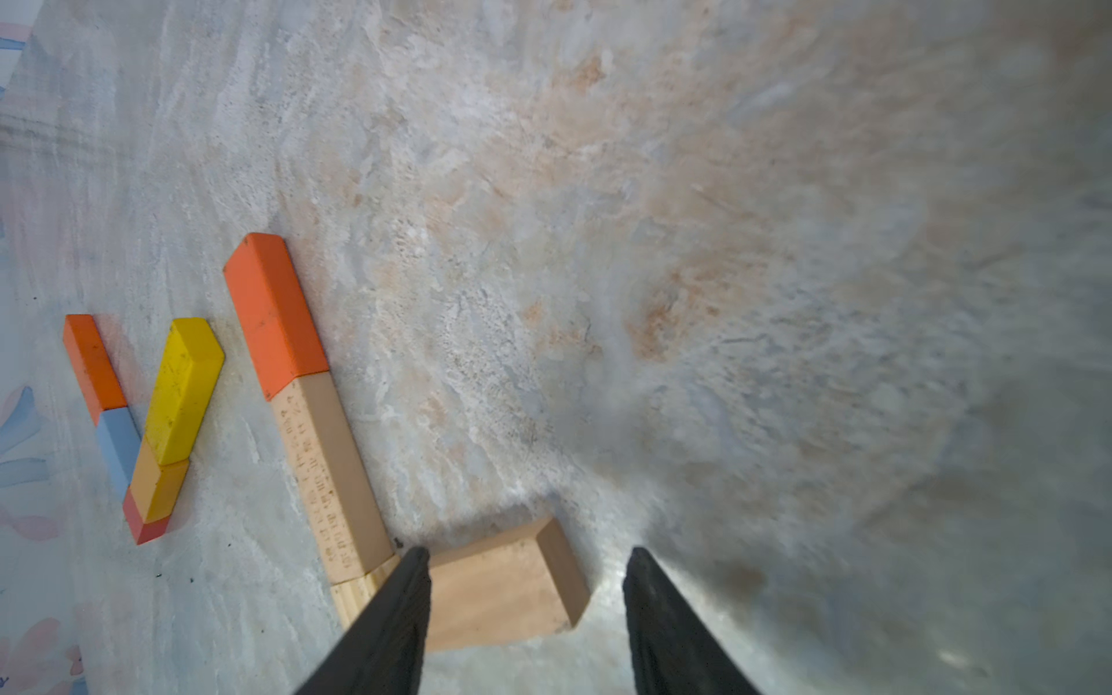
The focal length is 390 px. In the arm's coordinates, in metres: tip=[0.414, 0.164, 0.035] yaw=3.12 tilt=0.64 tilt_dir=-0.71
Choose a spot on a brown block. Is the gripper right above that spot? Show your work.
Brown block: pixel (499, 589)
Spot straight below the gripper: (561, 537)
Error right in the image ~ -0.018 m
Error up in the image ~ -0.017 m
Image right, in the arm's axes = (cos(yaw), sin(yaw)) = (cos(3.12), sin(3.12)) = (-1.000, 0.022)
Image up, in the arm's axes = (-sin(yaw), cos(yaw)) = (-0.022, -1.000)
Move = error right * image right + error up * image up = -0.018 * (-1.000, 0.022) + (-0.017) * (-0.022, -1.000) = (0.018, 0.017) m
Target = tip + move = (0.414, 0.164) + (0.018, 0.017) = (0.432, 0.181) m
Distance to move = sqrt(0.018**2 + 0.017**2) = 0.025 m
Lined up (within 0.02 m)? 0.025 >= 0.02, so no
